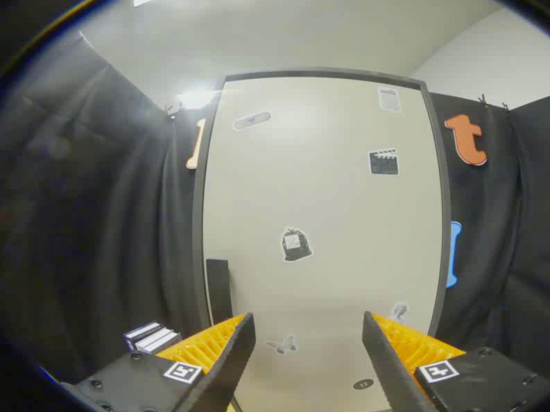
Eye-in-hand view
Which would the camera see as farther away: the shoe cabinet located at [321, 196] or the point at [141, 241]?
point at [141, 241]
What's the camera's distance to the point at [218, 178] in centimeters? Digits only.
25.1
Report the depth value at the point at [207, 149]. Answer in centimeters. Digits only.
25.9
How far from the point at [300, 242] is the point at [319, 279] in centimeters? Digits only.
4.9
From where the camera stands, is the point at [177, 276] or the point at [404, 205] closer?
point at [404, 205]
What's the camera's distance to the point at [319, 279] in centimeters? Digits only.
22.3
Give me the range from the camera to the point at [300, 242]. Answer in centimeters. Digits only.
23.1
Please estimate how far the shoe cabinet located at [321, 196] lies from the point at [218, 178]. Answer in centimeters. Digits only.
11.6
